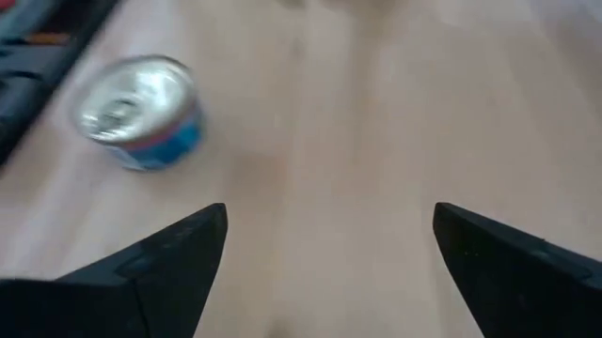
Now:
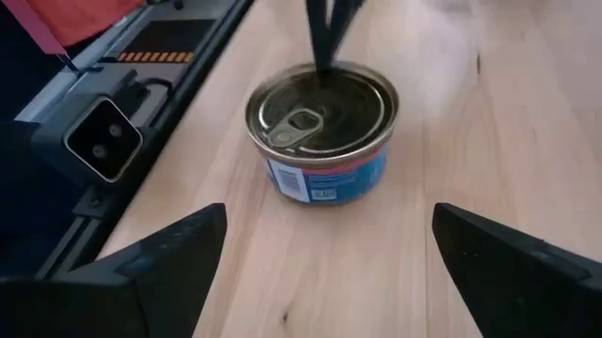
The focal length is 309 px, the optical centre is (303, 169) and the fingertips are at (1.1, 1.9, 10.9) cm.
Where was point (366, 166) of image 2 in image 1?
[176, 136]
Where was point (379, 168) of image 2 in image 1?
[192, 134]
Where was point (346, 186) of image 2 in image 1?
[166, 154]
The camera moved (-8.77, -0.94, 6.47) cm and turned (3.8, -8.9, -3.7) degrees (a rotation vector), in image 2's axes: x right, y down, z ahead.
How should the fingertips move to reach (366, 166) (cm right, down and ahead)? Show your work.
In image 1: (176, 136)
Lens distortion: small
With the camera's turn undone = (176, 136) rotated by (-3.8, 8.9, 3.7) degrees = (231, 152)
Parallax in x = 231 - 366 = -135 px
Pixels from centre = 231 - 303 = -72 px
Depth = (focal length * move right - pixels from centre * move ahead) / parallax = (309 * (-8.77) - (-72) * 6.47) / (-135) = (-2709.93 - (-465.84)) / (-135) = -2244.09 / (-135) = 16.6 cm
Right of the camera = (x - centre x) * depth / focal length = (366 - 303) * 16.6 / 309 = 3.4 cm
Down from the camera = (y - centre y) * depth / focal length = (166 - 169) * 16.6 / 309 = -0.2 cm
Offset = (right, down, depth) - fingertips = (3.4, -0.2, 16.6) - (1.1, 1.9, 10.9) = (2.3, -2.1, 5.7) cm
Would the fingertips close on that exact spot? no
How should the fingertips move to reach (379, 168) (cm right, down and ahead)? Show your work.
In image 1: (192, 134)
Lens distortion: small
With the camera's turn undone = (192, 134) rotated by (-3.8, 8.9, 3.7) degrees = (246, 150)
Parallax in x = 246 - 379 = -133 px
Pixels from centre = 246 - 303 = -57 px
Depth = (focal length * move right - pixels from centre * move ahead) / parallax = (309 * (-8.77) - (-57) * 6.47) / (-133) = (-2709.93 - (-368.79)) / (-133) = -2341.14 / (-133) = 17.6 cm
Right of the camera = (x - centre x) * depth / focal length = (379 - 303) * 17.6 / 309 = 4.3 cm
Down from the camera = (y - centre y) * depth / focal length = (168 - 169) * 17.6 / 309 = -0.1 cm
Offset = (right, down, depth) - fingertips = (4.3, -0.1, 17.6) - (1.1, 1.9, 10.9) = (3.2, -2.0, 6.7) cm
Would the fingertips close on that exact spot? no
